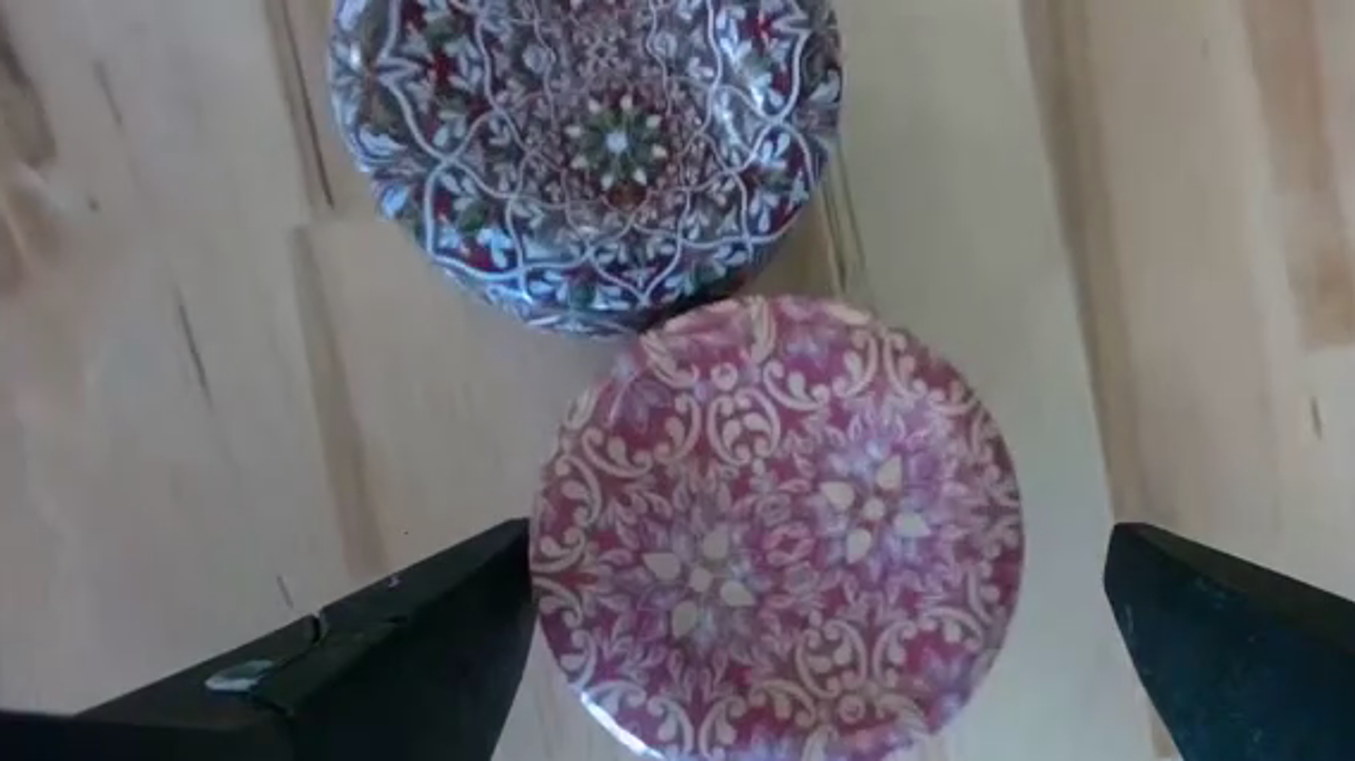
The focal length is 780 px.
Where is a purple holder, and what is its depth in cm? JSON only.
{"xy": [778, 545], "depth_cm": 9.3}
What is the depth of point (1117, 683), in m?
0.140
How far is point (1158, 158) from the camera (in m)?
0.143
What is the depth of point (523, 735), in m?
0.128
